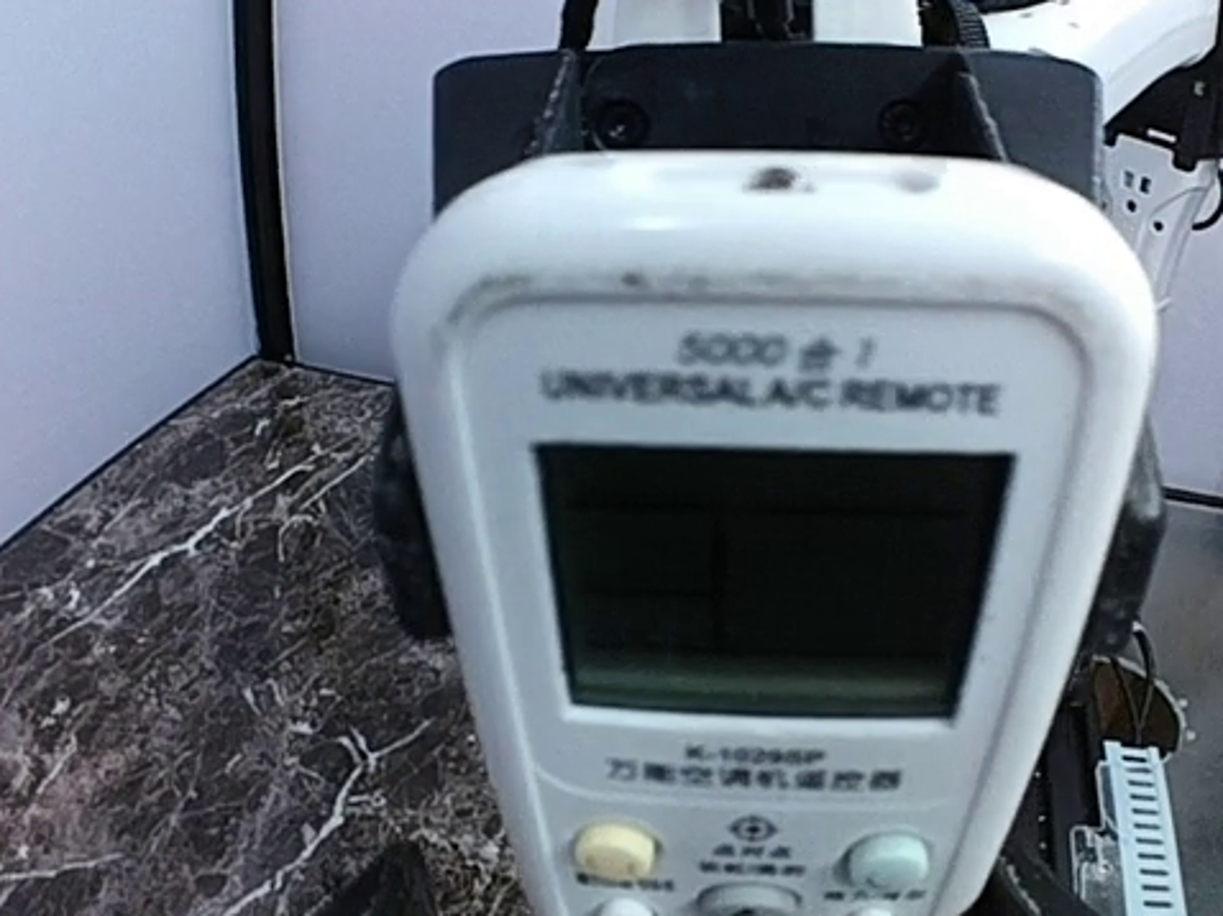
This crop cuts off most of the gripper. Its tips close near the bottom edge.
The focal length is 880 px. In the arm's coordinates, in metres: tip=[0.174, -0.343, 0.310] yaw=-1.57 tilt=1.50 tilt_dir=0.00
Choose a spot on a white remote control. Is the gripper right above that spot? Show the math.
White remote control: pixel (771, 428)
Going straight down, the gripper lands at: (701, 883)
Offset right in the image ≈ -0.002 m
Offset up in the image ≈ -0.011 m, after correcting for the viewing angle (in raw pixels, the point is above the landing spot)
Image right, in the arm's axes = (cos(yaw), sin(yaw)) = (cos(-1.57), sin(-1.57)) = (0.001, -1.000)
Image up, in the arm's axes = (-sin(yaw), cos(yaw)) = (1.000, 0.001)
Move = offset right · image right + offset up · image up = -0.002 · (0.001, -1.000) + (-0.011) · (1.000, 0.001) = (-0.011, 0.002) m
New position = tip + move = (0.174, -0.343) + (-0.011, 0.002) = (0.163, -0.341) m
Length of the move = √((-0.011)² + 0.002²) = 0.011 m
Lined up (within 0.02 m)? 0.011 < 0.02, so yes
